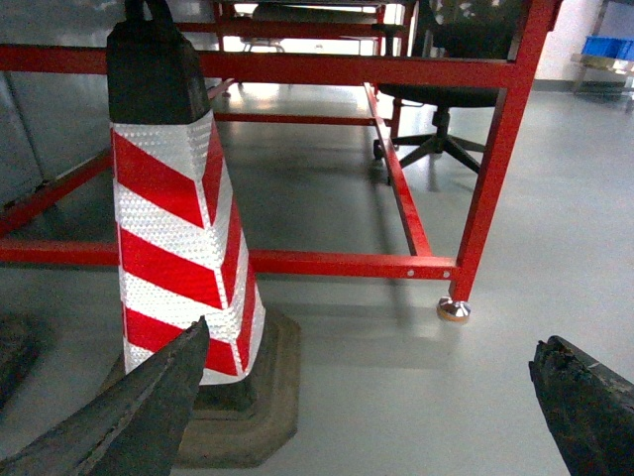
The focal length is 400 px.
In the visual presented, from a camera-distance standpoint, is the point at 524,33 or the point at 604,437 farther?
the point at 524,33

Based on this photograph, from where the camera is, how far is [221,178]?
1.932 feet

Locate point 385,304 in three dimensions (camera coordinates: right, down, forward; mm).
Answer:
(153, 146, 1003)

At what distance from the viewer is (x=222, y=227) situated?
22.83 inches

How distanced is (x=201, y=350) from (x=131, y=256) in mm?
503

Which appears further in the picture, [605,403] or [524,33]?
[524,33]

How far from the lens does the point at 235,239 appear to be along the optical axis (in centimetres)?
63.9

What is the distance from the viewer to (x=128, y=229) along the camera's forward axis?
0.532 metres

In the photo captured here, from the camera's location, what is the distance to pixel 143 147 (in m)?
0.489

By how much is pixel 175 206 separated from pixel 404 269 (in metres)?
0.540

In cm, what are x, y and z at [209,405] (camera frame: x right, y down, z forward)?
(-19.5, 26.8, 67.1)

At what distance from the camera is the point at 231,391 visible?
2.163 feet

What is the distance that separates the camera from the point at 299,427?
2.319ft

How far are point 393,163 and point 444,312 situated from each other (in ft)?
2.250

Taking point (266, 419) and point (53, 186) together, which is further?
point (53, 186)

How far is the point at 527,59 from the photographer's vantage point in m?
0.653

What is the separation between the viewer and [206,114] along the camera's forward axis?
21.12 inches

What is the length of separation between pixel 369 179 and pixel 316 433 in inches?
48.43

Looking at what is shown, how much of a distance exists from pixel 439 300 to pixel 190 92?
2.542ft

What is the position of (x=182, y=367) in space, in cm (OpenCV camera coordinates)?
(-3.2, 2.7, 8.8)

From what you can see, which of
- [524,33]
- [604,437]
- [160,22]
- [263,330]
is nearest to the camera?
[604,437]

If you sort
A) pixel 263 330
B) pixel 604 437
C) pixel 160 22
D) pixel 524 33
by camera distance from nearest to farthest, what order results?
1. pixel 604 437
2. pixel 160 22
3. pixel 524 33
4. pixel 263 330

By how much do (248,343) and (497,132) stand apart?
0.581 metres
